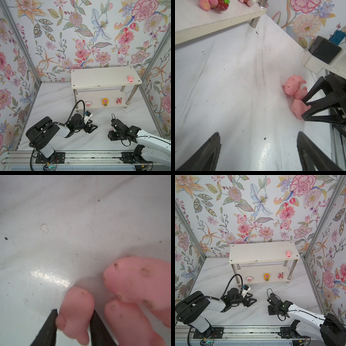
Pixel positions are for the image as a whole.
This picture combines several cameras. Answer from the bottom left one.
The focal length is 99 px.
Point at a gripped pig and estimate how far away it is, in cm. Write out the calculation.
Location: (77, 301)
Endpoints: (58, 312), (90, 317)
Apparent span = sqrt((90 - 58)^2 + (317 - 312)^2) = 32 px
Actual span: about 2.7 cm
Distance = focal length * actual span / apparent span = 99 * 2.7 / 32 = 8.4 cm
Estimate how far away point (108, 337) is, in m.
0.06
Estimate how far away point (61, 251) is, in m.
0.10
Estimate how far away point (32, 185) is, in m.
0.10
